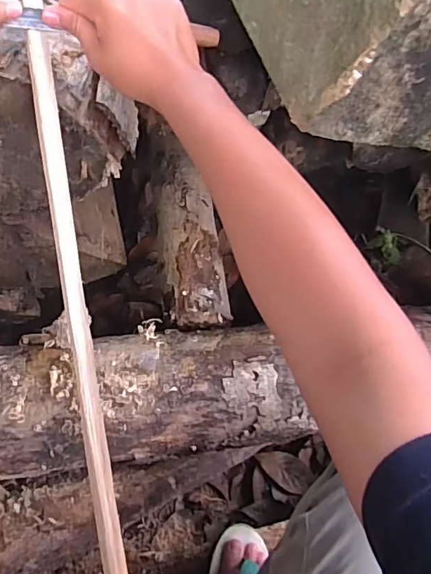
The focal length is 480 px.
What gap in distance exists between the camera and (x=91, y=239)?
0.827 meters

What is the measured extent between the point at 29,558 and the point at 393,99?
74.3 cm

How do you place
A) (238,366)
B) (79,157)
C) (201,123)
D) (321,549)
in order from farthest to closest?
(238,366) → (79,157) → (321,549) → (201,123)

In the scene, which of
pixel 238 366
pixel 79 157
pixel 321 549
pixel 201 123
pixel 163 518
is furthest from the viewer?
pixel 163 518

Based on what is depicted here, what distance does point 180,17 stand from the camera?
15.98 inches

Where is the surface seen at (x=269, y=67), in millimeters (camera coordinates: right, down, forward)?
(47, -194, 416)

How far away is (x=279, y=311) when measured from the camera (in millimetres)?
326

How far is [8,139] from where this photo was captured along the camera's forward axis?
0.486 m

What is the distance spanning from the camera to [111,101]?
1.509ft

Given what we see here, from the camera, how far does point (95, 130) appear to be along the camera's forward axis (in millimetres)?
464

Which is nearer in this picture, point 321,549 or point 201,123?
point 201,123

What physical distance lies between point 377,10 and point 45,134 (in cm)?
28.3

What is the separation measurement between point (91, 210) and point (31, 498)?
48.1cm

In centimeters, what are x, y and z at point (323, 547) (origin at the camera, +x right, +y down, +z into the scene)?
(9.4, 22.7, 42.4)

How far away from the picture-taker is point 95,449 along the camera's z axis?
1.442 feet

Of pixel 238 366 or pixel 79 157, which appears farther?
pixel 238 366

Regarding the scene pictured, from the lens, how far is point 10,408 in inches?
23.56

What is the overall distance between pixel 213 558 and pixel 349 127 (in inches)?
26.15

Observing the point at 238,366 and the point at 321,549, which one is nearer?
the point at 321,549

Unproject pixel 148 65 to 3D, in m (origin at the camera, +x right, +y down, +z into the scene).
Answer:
(-0.056, -0.184, 0.386)

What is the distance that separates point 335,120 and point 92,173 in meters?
0.249

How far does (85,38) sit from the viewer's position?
0.395 meters

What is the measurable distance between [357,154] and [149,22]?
1.405 feet
